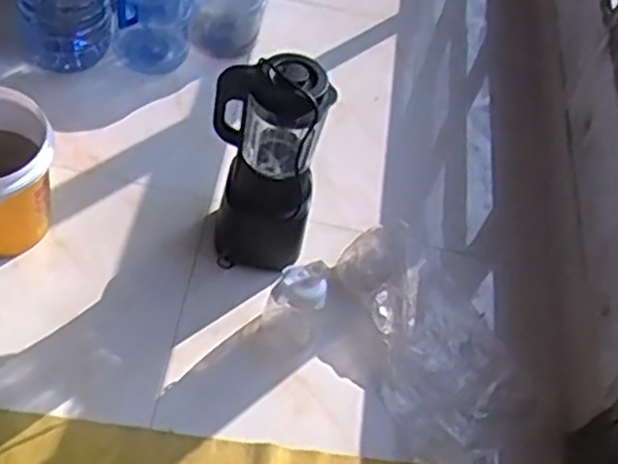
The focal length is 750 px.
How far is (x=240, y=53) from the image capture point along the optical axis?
1969 millimetres

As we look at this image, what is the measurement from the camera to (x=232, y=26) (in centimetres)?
194.1

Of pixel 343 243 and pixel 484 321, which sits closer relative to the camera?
pixel 484 321

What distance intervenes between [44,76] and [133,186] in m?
0.48

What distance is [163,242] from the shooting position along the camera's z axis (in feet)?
4.95

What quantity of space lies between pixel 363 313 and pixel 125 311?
454mm

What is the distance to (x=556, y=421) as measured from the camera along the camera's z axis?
4.630 ft

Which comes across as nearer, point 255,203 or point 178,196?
point 255,203

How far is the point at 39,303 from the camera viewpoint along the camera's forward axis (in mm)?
1388

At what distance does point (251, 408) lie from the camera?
1385 mm

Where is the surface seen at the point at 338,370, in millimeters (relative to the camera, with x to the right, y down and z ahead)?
(53, 256, 1420)

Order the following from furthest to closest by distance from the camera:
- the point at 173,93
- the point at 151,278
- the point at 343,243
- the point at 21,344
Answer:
the point at 173,93, the point at 343,243, the point at 151,278, the point at 21,344

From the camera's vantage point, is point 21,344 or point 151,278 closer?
point 21,344

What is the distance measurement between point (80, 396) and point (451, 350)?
69.4cm

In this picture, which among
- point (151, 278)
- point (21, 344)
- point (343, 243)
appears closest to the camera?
point (21, 344)

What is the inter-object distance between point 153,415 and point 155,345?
129 millimetres

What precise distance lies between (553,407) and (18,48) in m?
1.45

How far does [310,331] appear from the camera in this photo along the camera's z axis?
4.670 ft

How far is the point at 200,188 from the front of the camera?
5.253ft

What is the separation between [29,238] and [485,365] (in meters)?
0.91

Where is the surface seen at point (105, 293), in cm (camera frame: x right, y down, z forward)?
(-38.9, 11.8, 141.0)

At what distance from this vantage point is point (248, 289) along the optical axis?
56.78 inches

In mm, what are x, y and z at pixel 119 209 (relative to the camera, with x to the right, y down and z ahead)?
(-401, -47, 1559)
